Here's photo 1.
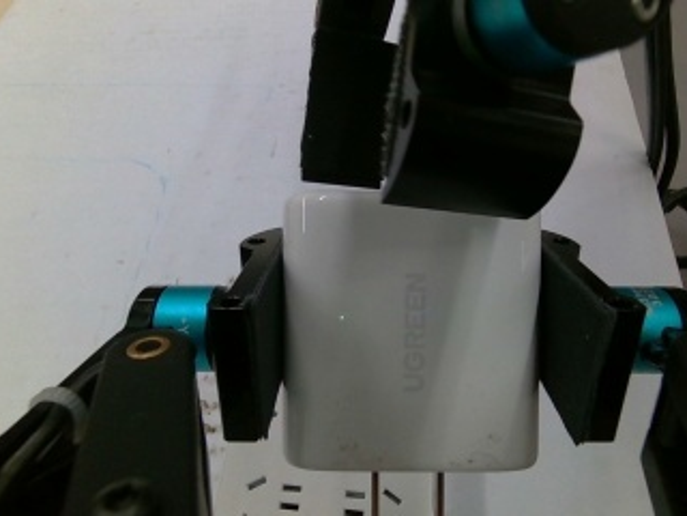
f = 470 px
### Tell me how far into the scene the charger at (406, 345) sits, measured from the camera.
The camera's distance to the charger at (406, 345) comes out to 0.074 metres.

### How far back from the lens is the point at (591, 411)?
The distance from the camera to the point at (591, 411) is 0.064 metres.

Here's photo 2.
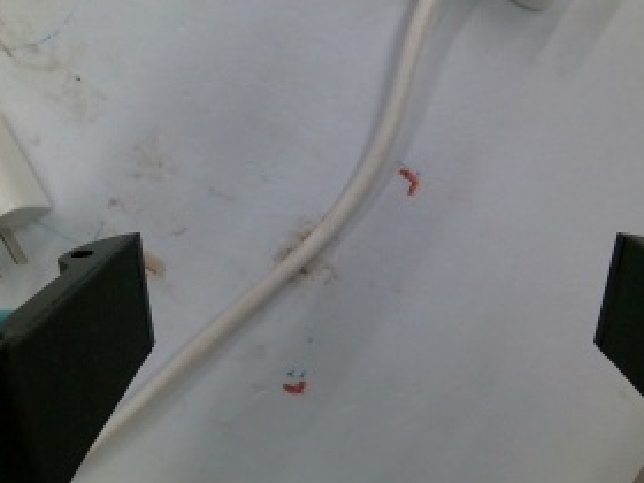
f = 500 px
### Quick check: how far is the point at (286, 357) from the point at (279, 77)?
The actual distance between the point at (286, 357) and the point at (279, 77) is close to 0.114 metres.

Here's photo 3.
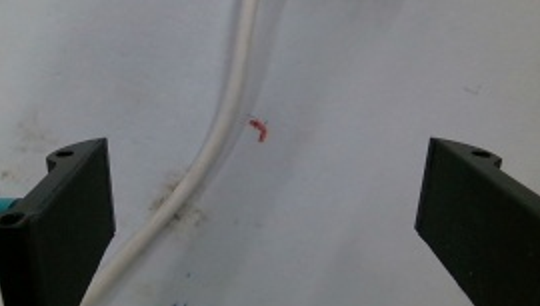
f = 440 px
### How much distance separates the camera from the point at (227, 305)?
Relative to the camera, the point at (227, 305) sits at a depth of 0.205 metres.

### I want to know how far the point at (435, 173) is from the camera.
From where the picture was taken, the point at (435, 173) is about 0.113 metres away.

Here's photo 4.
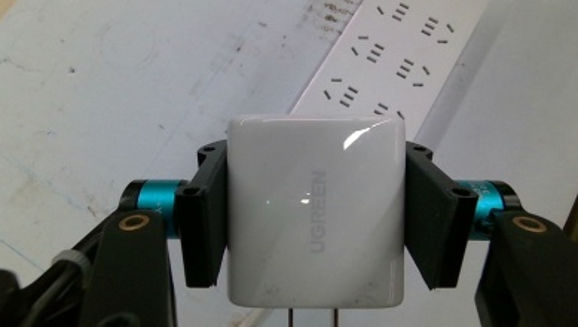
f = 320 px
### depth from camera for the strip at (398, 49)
The estimated depth of the strip at (398, 49) from the camera is 0.247 metres.

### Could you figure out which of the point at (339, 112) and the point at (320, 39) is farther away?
Seen from the camera, of the point at (339, 112) and the point at (320, 39) the further one is the point at (320, 39).

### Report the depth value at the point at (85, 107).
The point at (85, 107) sits 0.273 metres from the camera.

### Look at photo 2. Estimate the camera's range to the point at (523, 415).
The picture puts the point at (523, 415) at a depth of 0.204 metres.

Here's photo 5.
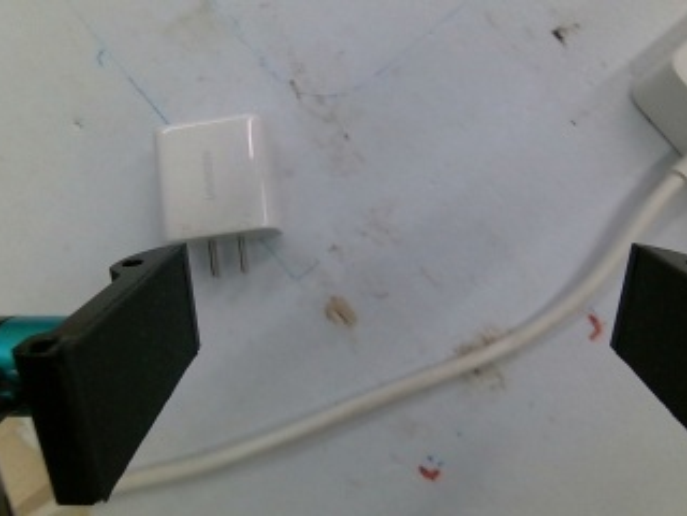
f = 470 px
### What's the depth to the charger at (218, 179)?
The charger at (218, 179) has a depth from the camera of 0.190 metres.

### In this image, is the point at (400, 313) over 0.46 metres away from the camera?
no

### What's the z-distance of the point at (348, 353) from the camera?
The depth of the point at (348, 353) is 0.207 metres.

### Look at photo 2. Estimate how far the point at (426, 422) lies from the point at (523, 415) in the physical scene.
Measured point to point, the point at (523, 415) and the point at (426, 422) are 0.040 metres apart.

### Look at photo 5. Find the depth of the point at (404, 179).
The point at (404, 179) is at a depth of 0.213 metres.

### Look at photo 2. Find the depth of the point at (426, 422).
The estimated depth of the point at (426, 422) from the camera is 0.205 metres.

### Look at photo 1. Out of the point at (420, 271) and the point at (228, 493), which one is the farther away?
Comparing the point at (228, 493) and the point at (420, 271), the more distant object is the point at (228, 493).

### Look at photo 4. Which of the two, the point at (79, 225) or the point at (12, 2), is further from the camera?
Comparing the point at (12, 2) and the point at (79, 225), the more distant object is the point at (12, 2).

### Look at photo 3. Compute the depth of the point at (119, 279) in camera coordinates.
The z-distance from the camera to the point at (119, 279) is 0.199 metres.

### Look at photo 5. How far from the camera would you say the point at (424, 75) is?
The distance between the lens and the point at (424, 75) is 0.216 metres.

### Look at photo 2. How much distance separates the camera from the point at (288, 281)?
The point at (288, 281) is at a depth of 0.204 metres.

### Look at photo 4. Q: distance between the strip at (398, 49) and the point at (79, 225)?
Straight-line distance, the strip at (398, 49) to the point at (79, 225): 0.285 metres.

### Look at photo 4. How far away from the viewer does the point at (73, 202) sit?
As far as I can tell, the point at (73, 202) is 0.255 metres from the camera.

